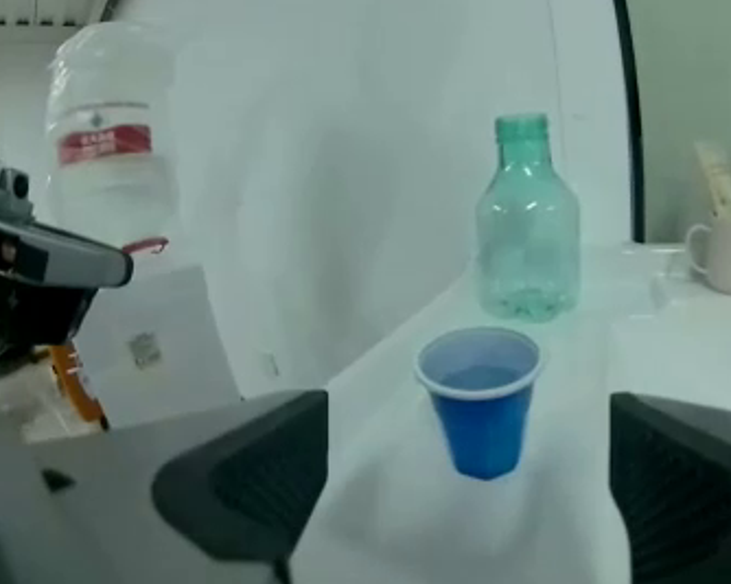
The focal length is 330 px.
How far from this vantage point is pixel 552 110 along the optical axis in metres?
0.377

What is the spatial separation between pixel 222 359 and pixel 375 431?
616mm

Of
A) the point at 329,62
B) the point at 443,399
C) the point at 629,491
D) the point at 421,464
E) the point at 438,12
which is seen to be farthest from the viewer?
the point at 329,62

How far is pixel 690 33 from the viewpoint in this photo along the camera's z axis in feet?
0.802

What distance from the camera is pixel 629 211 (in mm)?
357

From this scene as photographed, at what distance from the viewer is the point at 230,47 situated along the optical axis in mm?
849

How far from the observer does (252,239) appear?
102.6cm

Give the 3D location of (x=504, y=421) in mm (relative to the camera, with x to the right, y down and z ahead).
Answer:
(70, 71, 163)

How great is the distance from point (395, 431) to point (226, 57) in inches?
44.49

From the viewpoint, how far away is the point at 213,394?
2.459 ft

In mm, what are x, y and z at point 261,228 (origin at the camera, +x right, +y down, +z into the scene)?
(-307, -177, 972)

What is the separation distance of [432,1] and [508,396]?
62.2cm

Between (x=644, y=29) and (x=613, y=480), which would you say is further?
(x=644, y=29)

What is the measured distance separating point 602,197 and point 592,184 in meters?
0.026

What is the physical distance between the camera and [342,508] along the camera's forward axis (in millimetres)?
187

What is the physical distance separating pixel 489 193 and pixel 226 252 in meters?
1.040

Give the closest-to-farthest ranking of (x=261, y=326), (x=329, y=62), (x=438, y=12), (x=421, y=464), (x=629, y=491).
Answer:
1. (x=629, y=491)
2. (x=421, y=464)
3. (x=438, y=12)
4. (x=329, y=62)
5. (x=261, y=326)

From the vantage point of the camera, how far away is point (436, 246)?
594 mm

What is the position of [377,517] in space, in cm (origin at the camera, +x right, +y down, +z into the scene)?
(0.1, 12.9, 17.8)

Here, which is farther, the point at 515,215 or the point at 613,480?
the point at 515,215

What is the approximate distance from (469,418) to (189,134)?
54.79 inches

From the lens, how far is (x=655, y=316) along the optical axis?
0.284 metres

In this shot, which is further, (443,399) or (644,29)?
(644,29)
